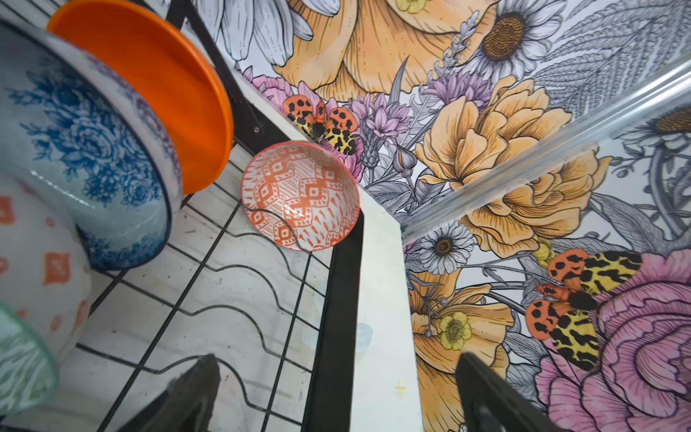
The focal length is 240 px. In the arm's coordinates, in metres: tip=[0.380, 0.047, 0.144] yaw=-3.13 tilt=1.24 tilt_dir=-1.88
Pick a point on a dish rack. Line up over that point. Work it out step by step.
Dish rack: at (241, 299)
Going straight down, the gripper lands at: (208, 395)
Gap right in the image ≈ 0.007 m
Gap up in the image ≈ 0.067 m
Image right, in the arm's axes = (cos(yaw), sin(yaw)) = (cos(-3.13), sin(-3.13)) = (-1.000, -0.012)
Image up, in the arm's axes = (-sin(yaw), cos(yaw)) = (0.012, -1.000)
Move = gap right × image right + gap up × image up = 0.007 × (-1.000, -0.012) + 0.067 × (0.012, -1.000) = (-0.006, -0.067) m
Target = tip + move = (0.380, 0.047) + (-0.006, -0.067) = (0.374, -0.020) m
Length of the move = √((-0.006)² + (-0.067)²) = 0.067 m
Lined up already (within 0.02 m)? 0.067 ≥ 0.02, so no
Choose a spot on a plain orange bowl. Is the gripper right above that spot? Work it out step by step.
Plain orange bowl: at (123, 33)
Going straight down, the gripper lands at: (208, 395)
Gap right in the image ≈ -0.134 m
Gap up in the image ≈ 0.171 m
Image right, in the arm's axes = (cos(yaw), sin(yaw)) = (cos(-3.13), sin(-3.13)) = (-1.000, -0.012)
Image up, in the arm's axes = (-sin(yaw), cos(yaw)) = (0.012, -1.000)
Move = gap right × image right + gap up × image up = -0.134 × (-1.000, -0.012) + 0.171 × (0.012, -1.000) = (0.136, -0.169) m
Target = tip + move = (0.380, 0.047) + (0.136, -0.169) = (0.516, -0.122) m
Length of the move = √(0.136² + (-0.169)²) = 0.217 m
Lined up (within 0.02 m)? 0.217 ≥ 0.02, so no
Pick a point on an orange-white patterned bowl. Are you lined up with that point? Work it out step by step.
Orange-white patterned bowl: at (298, 183)
Going straight down, the gripper lands at: (208, 395)
Gap right in the image ≈ 0.028 m
Gap up in the image ≈ 0.190 m
Image right, in the arm's axes = (cos(yaw), sin(yaw)) = (cos(-3.13), sin(-3.13)) = (-1.000, -0.012)
Image up, in the arm's axes = (-sin(yaw), cos(yaw)) = (0.012, -1.000)
Move = gap right × image right + gap up × image up = 0.028 × (-1.000, -0.012) + 0.190 × (0.012, -1.000) = (-0.026, -0.190) m
Target = tip + move = (0.380, 0.047) + (-0.026, -0.190) = (0.354, -0.143) m
Length of the move = √((-0.026)² + (-0.190)²) = 0.192 m
Lined up (within 0.02 m)? 0.192 ≥ 0.02, so no
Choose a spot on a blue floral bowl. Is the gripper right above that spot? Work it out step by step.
Blue floral bowl: at (87, 137)
Going straight down, the gripper lands at: (208, 395)
Gap right in the image ≈ -0.125 m
Gap up in the image ≈ 0.117 m
Image right, in the arm's axes = (cos(yaw), sin(yaw)) = (cos(-3.13), sin(-3.13)) = (-1.000, -0.012)
Image up, in the arm's axes = (-sin(yaw), cos(yaw)) = (0.012, -1.000)
Move = gap right × image right + gap up × image up = -0.125 × (-1.000, -0.012) + 0.117 × (0.012, -1.000) = (0.126, -0.116) m
Target = tip + move = (0.380, 0.047) + (0.126, -0.116) = (0.506, -0.069) m
Length of the move = √(0.126² + (-0.116)²) = 0.171 m
Lined up (within 0.02 m)? 0.171 ≥ 0.02, so no
